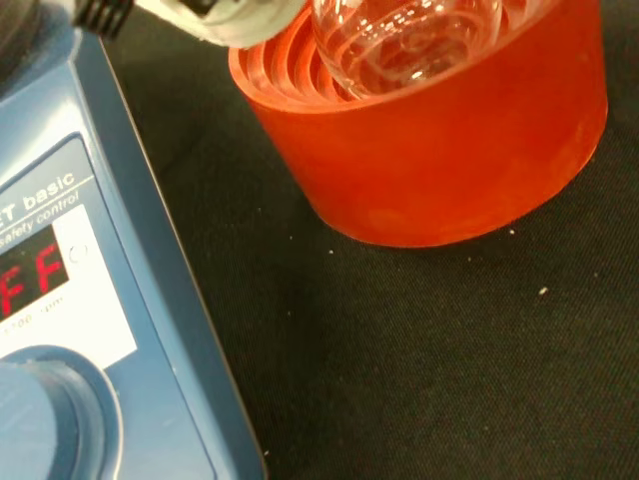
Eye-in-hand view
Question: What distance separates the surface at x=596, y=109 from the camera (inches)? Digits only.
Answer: 6.2

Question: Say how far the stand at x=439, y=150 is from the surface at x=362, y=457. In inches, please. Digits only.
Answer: 2.8

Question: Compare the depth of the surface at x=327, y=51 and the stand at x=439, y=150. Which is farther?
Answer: surface at x=327, y=51

